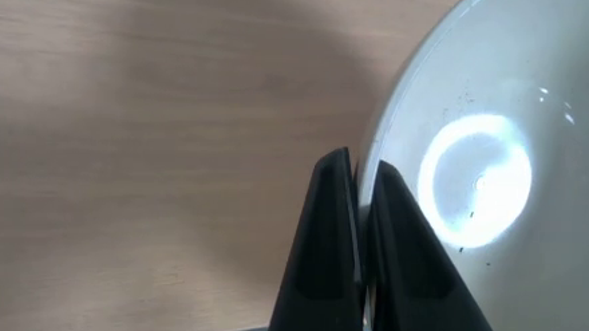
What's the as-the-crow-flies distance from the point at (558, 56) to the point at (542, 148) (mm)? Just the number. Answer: 36
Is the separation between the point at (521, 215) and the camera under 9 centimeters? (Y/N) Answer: N
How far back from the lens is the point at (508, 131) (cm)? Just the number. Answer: 16.7
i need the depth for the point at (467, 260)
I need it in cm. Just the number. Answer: 16.9
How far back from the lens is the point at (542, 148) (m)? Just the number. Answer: 0.168
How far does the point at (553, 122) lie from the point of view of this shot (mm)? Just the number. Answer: 165
